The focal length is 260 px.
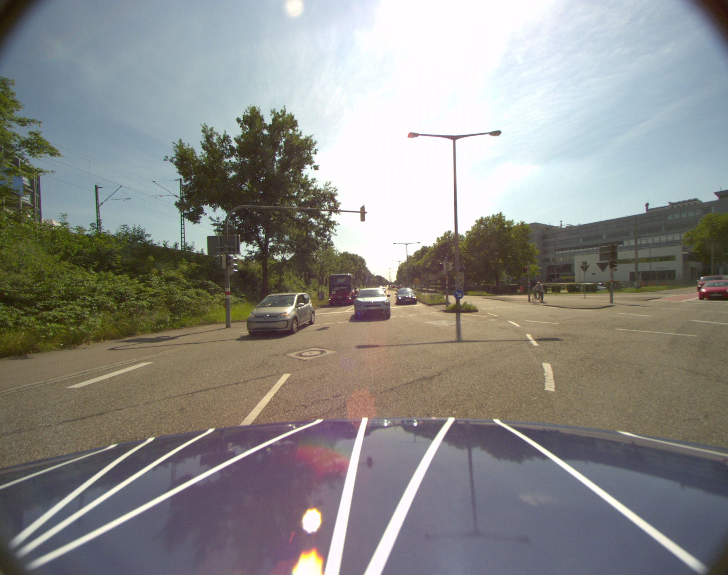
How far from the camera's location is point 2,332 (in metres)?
6.71

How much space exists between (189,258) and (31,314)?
12.7m

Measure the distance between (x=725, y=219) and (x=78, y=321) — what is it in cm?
11406

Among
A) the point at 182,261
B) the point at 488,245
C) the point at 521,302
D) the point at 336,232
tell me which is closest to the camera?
the point at 182,261

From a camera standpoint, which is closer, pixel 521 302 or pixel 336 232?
pixel 521 302

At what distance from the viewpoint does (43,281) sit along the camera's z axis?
7830 millimetres

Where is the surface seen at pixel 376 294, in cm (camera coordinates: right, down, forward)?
(65, 25, 1479)

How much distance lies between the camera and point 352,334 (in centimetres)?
913

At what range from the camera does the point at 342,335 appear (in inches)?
355

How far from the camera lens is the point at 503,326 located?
32.5 feet

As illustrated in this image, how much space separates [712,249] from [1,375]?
113271 millimetres

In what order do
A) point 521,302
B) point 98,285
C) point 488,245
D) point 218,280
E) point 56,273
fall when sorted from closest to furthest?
point 56,273 → point 98,285 → point 218,280 → point 521,302 → point 488,245

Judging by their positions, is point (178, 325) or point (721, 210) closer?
point (178, 325)

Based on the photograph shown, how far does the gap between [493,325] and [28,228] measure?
23035 mm

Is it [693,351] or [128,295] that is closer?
[693,351]

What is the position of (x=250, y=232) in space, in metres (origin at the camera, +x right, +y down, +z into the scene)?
(-12.96, -6.56, 28.94)

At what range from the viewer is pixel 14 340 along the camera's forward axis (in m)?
6.59

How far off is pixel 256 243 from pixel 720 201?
434 feet

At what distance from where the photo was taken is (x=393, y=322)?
12.2 m

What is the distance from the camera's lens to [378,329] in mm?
10359

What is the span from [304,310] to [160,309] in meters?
6.97

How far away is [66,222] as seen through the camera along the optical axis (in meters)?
13.4

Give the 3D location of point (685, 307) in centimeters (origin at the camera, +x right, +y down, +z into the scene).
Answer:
(1934, 104, 1546)
